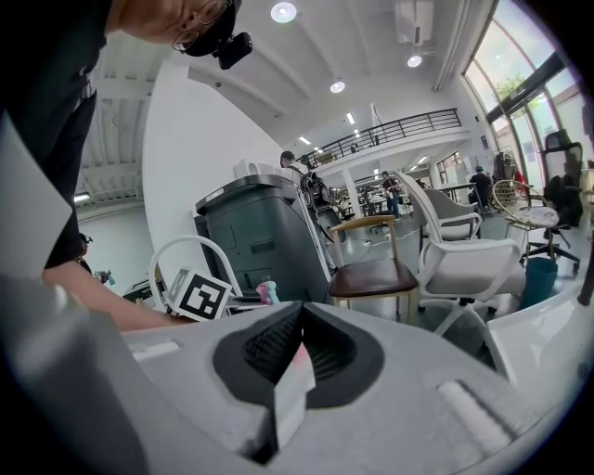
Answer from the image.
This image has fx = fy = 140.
**What's the extra depth of pixel (328, 129) beyond pixel (184, 214)?**
about 426.5 cm

**What's the extra depth of pixel (254, 147) beyond pixel (248, 226)?**
about 178.8 cm

**What's the extra depth of pixel (270, 169) beyond pixel (256, 240)?**
about 177.1 cm

**Need depth of pixel (254, 237) from the camera.**
about 64.2 cm

**Tell me the distance between pixel (256, 240) and pixel (328, 129).**
about 626.8 cm

